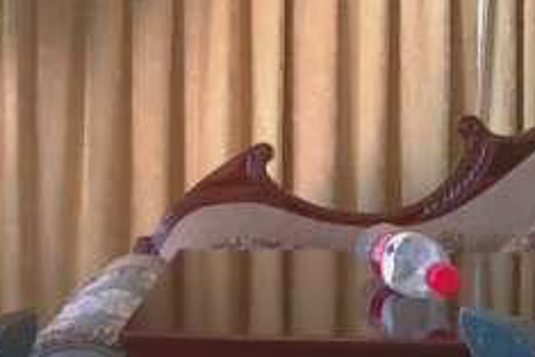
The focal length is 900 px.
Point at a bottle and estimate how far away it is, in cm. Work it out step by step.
Position in the image: (413, 264)
Edge pixels: (404, 293), (413, 232)
Apparent size = √((413 - 404)² + (293 - 232)²) = 62 px
Actual size ≈ 6.7 cm
Distance = focal length · actual size / apparent size = 900 · 6.7 / 62 = 97.3 cm
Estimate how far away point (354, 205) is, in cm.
293.2
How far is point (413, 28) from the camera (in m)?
2.89
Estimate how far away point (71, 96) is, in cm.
299.6
